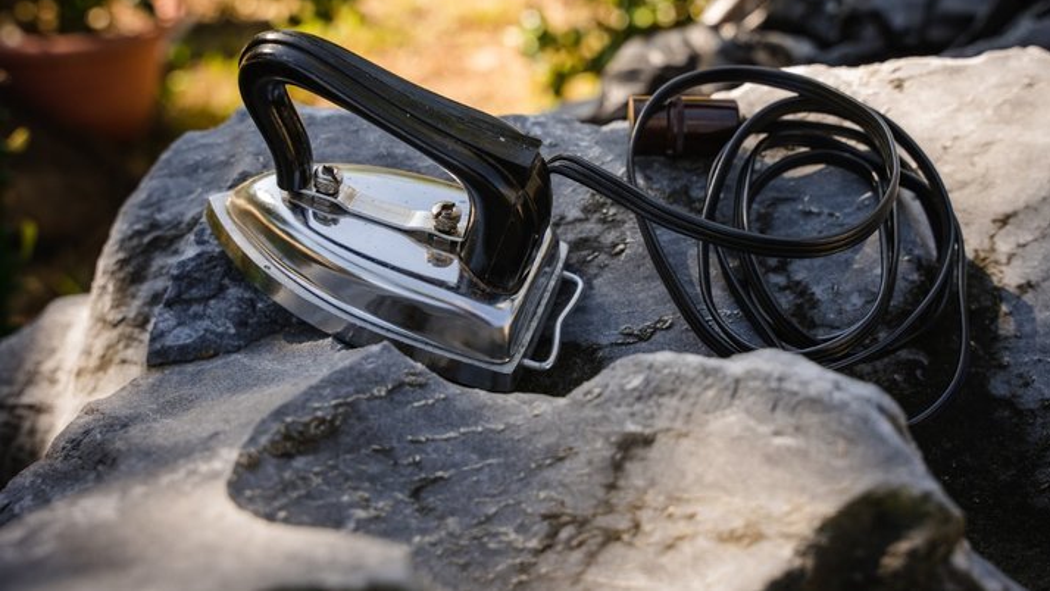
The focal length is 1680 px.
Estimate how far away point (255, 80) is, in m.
0.803
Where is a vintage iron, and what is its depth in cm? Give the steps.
Location: (508, 243)
Opposite edges: (213, 202), (961, 237)
Size in pixels = √((961 − 213)² + (237 − 202)²) = 749 px
Actual size ≈ 36.9 cm
Depth = focal length × actual size ÷ size in pixels = 1680 × 36.9 ÷ 749 = 82.8 cm
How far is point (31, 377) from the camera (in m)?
1.028
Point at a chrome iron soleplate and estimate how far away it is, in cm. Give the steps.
Location: (386, 271)
Opposite edges: (209, 200), (538, 330)
Size in pixels = √((538 − 209)² + (330 − 200)²) = 354 px
Actual size ≈ 17.4 cm
Depth = focal length × actual size ÷ size in pixels = 1680 × 17.4 ÷ 354 = 82.6 cm
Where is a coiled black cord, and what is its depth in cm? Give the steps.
Location: (744, 246)
Opposite edges: (553, 158), (965, 302)
Size in pixels = √((965 − 553)² + (302 − 158)²) = 436 px
Actual size ≈ 22.3 cm
Depth = focal length × actual size ÷ size in pixels = 1680 × 22.3 ÷ 436 = 85.9 cm
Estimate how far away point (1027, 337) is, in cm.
85.9
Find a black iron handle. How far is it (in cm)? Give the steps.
Location: (418, 125)
Opposite edges: (244, 49), (547, 222)
Size in pixels = √((547 − 244)² + (222 − 49)²) = 349 px
Actual size ≈ 16.3 cm
Depth = focal length × actual size ÷ size in pixels = 1680 × 16.3 ÷ 349 = 78.5 cm
